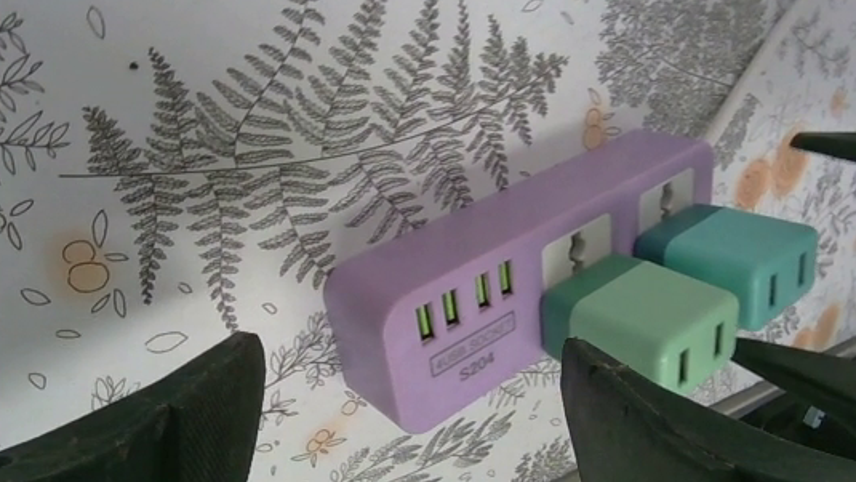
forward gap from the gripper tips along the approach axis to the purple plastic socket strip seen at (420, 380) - 11mm
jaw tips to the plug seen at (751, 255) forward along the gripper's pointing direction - 50mm
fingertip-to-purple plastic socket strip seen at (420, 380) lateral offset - 3mm to the right
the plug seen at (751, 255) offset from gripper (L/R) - 108mm to the right
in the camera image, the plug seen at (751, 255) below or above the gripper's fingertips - above
